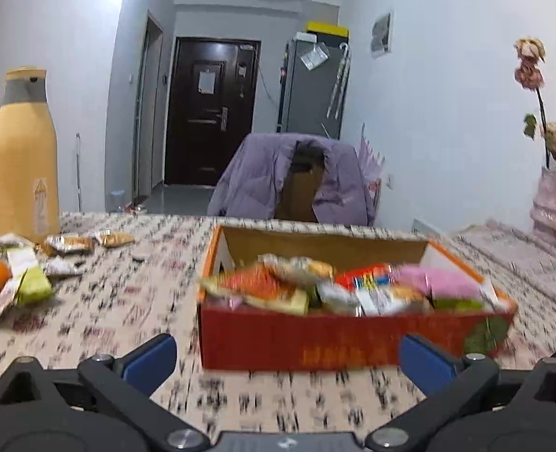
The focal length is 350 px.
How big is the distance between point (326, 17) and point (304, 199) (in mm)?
3043

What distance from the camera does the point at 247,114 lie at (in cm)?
467.1

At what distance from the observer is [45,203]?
0.510m

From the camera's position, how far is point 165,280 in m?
0.452

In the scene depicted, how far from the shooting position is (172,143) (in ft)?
15.144

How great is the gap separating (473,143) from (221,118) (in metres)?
3.905

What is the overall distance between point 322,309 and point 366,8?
2.967 metres

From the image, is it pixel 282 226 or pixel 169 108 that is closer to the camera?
pixel 282 226

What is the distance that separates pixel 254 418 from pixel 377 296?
0.595 ft

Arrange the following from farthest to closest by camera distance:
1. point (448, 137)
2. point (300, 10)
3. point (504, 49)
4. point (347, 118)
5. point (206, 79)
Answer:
1. point (206, 79)
2. point (300, 10)
3. point (347, 118)
4. point (448, 137)
5. point (504, 49)

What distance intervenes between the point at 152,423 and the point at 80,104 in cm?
292.9

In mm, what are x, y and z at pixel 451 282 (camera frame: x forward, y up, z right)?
(329, -57, 180)

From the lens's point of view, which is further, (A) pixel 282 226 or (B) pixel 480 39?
(B) pixel 480 39

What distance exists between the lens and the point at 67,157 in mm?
2436

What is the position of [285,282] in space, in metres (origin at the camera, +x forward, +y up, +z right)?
(0.339, -0.055, 0.007)

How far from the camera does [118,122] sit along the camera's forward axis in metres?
2.738

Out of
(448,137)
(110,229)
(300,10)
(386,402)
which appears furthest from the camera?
(300,10)

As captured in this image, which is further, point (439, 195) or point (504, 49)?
point (439, 195)

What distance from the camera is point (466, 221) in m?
1.274

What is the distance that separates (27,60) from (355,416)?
3.254 m

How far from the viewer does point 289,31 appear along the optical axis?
4.327 meters

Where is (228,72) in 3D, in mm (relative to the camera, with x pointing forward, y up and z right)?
(4463, 2116, -688)

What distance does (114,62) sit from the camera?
2353 mm
